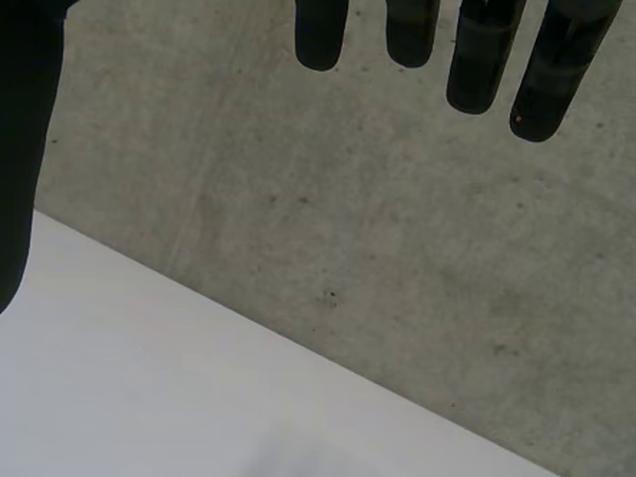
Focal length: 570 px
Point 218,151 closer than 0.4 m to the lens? No
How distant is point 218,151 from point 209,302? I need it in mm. 190 mm
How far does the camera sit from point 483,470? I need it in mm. 594 mm
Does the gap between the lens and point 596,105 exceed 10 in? Yes
